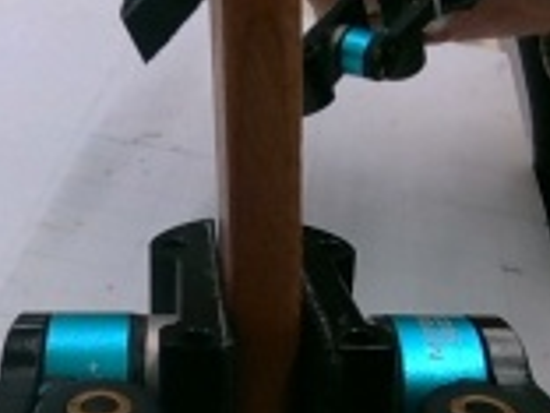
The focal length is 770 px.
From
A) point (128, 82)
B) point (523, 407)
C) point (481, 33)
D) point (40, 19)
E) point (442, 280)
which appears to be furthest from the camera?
point (40, 19)

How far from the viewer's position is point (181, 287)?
0.297 ft

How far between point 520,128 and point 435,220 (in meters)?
0.124

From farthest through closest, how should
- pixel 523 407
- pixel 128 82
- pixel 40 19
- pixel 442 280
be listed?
pixel 40 19
pixel 128 82
pixel 442 280
pixel 523 407

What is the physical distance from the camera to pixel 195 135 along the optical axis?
426 mm

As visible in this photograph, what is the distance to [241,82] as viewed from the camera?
77mm

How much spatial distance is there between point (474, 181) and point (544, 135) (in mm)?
49

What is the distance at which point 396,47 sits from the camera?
27.2cm

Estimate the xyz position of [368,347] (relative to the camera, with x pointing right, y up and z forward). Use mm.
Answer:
(9, -15, 80)

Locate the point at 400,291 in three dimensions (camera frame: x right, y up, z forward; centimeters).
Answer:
(5.5, -3.9, 35.4)

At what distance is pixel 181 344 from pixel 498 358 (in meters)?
0.035

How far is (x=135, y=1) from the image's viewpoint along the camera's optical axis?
0.969 feet

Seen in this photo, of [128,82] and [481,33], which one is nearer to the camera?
[481,33]

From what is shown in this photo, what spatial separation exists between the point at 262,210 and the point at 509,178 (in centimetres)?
38.3

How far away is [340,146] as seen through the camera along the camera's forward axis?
442 mm

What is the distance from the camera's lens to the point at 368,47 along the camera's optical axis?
0.886 ft

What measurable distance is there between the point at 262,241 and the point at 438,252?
0.309 m

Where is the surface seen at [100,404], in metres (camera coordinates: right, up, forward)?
(-0.017, -0.019, 0.070)

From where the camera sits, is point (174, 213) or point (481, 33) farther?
point (481, 33)

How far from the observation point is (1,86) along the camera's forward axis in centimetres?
43.6

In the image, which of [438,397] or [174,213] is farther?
[174,213]

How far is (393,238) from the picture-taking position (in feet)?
1.260

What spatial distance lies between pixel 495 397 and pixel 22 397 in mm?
47
